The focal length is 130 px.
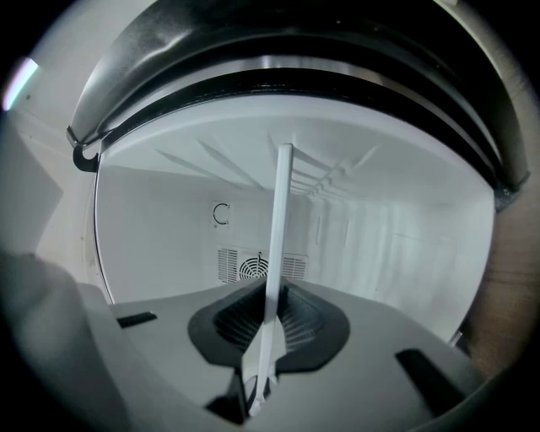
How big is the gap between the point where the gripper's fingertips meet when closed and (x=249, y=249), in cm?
16.8

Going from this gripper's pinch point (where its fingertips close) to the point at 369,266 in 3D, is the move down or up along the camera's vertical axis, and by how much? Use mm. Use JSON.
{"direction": "down", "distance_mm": 56}

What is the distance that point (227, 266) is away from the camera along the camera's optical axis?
277 mm

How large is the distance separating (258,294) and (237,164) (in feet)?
0.37

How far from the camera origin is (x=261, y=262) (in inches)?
10.15

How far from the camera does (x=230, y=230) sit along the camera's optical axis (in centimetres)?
27.1

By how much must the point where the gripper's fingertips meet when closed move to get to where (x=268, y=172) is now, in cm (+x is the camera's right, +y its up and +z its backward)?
(0.3, 9.8, -1.7)

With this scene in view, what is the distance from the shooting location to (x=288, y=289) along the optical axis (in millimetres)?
86

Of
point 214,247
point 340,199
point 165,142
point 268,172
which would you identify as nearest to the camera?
point 165,142

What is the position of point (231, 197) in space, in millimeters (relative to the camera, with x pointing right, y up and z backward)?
(-88, 41, -265)

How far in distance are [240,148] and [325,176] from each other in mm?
86

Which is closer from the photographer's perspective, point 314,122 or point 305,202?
point 314,122

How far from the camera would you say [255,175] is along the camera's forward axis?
5.28 inches

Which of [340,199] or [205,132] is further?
[340,199]

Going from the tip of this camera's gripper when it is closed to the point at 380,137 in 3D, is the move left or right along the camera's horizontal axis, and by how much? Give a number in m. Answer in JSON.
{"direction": "right", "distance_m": 0.055}

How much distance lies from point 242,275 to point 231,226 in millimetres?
113

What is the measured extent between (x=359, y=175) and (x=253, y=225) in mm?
209

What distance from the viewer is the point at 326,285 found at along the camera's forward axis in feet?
0.83

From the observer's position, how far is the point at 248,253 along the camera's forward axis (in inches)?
10.57

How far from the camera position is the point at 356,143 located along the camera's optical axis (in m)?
0.06

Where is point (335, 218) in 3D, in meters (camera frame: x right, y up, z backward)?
(0.127, -0.003, -0.243)

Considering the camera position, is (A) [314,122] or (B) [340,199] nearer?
(A) [314,122]

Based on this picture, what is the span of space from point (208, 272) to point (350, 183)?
341 mm

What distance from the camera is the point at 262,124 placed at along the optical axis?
0.06 m

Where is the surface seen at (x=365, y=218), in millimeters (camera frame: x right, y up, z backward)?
(194, -3, -231)

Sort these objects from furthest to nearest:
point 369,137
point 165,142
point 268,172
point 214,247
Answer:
1. point 214,247
2. point 268,172
3. point 165,142
4. point 369,137

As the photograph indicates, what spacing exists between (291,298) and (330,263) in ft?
0.67
